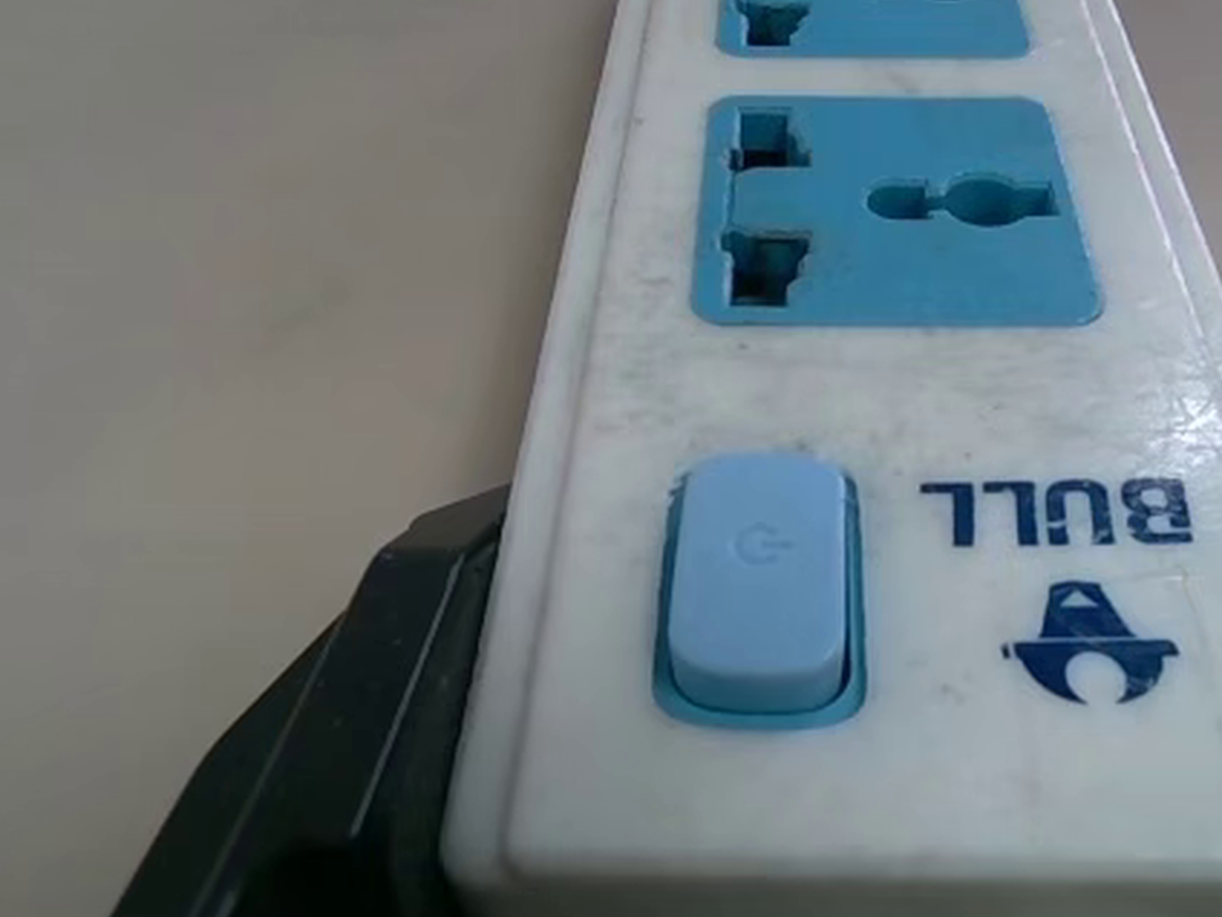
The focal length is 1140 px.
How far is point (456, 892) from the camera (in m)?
0.063
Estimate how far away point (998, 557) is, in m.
0.074
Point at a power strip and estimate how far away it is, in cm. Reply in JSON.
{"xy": [923, 696], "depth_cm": 6.7}
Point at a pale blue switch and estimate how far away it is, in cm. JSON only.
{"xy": [756, 630], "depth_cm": 6.7}
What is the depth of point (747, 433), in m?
0.082
